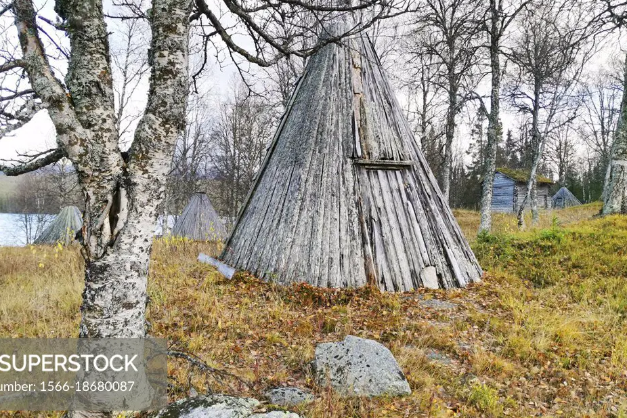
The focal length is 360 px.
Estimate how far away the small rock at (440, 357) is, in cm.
379.6
